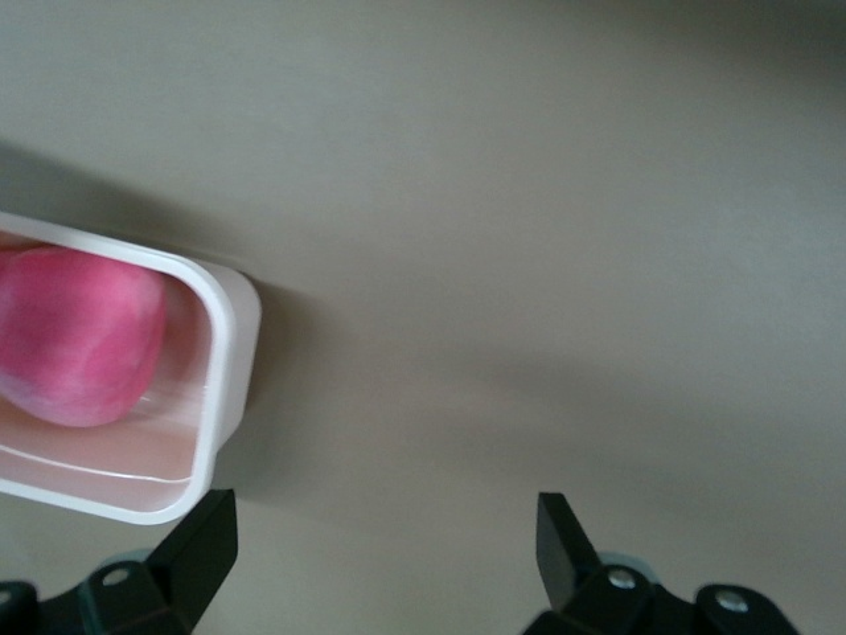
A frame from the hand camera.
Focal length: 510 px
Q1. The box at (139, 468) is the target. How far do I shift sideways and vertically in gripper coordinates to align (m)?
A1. Left by 0.27 metres / down by 0.13 metres.

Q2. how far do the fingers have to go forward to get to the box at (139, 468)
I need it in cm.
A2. 33 centimetres.

